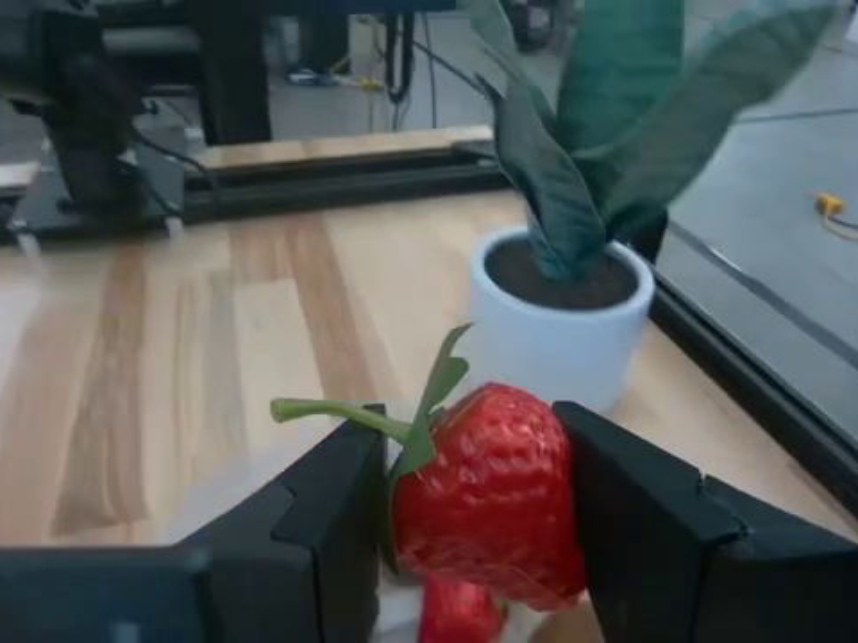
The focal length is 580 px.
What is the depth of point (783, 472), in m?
0.292
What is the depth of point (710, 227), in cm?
240.9
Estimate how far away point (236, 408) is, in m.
0.317
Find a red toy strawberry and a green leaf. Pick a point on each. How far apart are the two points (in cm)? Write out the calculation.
Red toy strawberry: pixel (481, 518), depth ≈ 8.5 cm
Green leaf: pixel (753, 54), depth ≈ 16.1 cm
Offset in the image plane ≈ 13.4 cm
Depth offset = 16.1 - 8.5 = 7.6 cm
Straight-line distance = sqrt(offset in the image plane^2 + depth offset^2) = sqrt(13.4^2 + 7.6^2) = 15.4 cm
